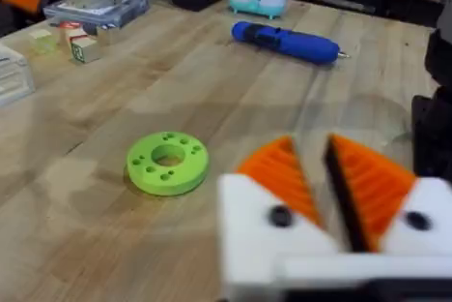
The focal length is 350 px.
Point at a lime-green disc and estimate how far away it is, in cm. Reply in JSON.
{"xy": [168, 155], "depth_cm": 41.0}
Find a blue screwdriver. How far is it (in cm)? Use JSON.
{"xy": [314, 48], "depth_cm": 62.3}
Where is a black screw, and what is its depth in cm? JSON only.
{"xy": [280, 215], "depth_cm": 11.3}
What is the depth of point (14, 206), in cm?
34.2
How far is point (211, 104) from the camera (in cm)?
51.2
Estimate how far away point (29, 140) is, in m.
0.42
